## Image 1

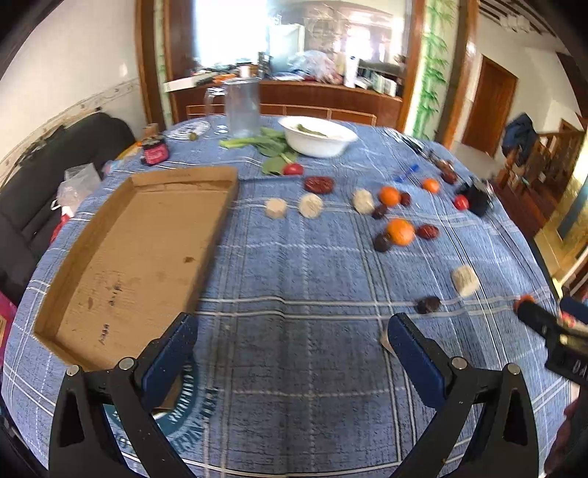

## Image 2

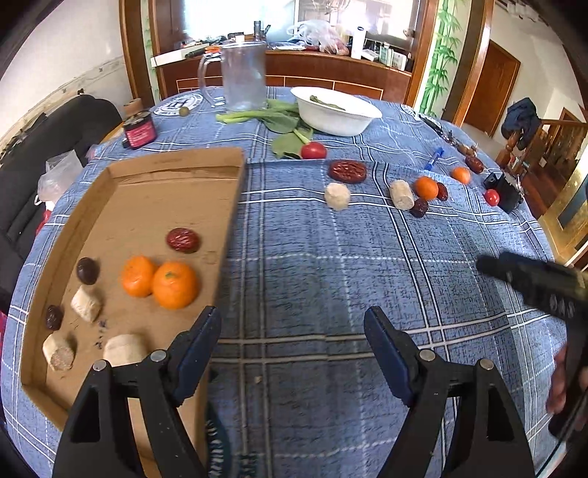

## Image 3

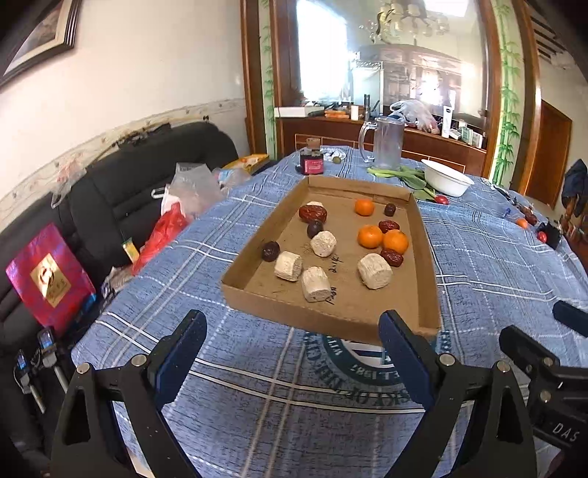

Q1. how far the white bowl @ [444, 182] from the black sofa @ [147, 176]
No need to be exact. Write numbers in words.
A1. one thousand one hundred fifty-five millimetres

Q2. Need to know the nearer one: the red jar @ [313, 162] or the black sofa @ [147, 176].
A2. the red jar

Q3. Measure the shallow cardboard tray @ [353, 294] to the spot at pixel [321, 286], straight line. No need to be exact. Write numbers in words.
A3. forty-two millimetres

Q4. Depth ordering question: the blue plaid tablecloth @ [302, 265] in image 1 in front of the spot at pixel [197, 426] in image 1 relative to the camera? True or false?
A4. false

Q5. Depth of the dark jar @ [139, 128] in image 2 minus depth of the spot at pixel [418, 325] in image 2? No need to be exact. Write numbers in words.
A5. one hundred eighteen millimetres

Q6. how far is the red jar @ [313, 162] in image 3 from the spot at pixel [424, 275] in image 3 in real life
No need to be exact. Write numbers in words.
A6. three hundred eighty-one millimetres

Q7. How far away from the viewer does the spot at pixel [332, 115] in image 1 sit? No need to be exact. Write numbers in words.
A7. eight hundred fifty-six millimetres

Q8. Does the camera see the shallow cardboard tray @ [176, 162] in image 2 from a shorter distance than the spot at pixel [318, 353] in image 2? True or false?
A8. false

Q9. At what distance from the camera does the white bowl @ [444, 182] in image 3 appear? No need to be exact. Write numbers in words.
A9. four hundred sixteen millimetres

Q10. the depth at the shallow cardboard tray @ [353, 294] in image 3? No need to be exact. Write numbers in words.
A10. two hundred thirty-one millimetres

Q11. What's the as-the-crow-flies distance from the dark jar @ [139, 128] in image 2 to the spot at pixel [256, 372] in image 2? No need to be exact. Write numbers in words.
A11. three hundred ninety-eight millimetres

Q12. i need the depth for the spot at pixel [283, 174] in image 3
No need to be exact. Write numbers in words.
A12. five hundred eleven millimetres

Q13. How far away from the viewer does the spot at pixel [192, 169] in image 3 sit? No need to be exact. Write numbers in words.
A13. seven hundred seventy-eight millimetres

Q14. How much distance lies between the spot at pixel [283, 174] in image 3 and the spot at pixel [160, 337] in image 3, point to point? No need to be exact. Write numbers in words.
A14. four hundred thirty-three millimetres

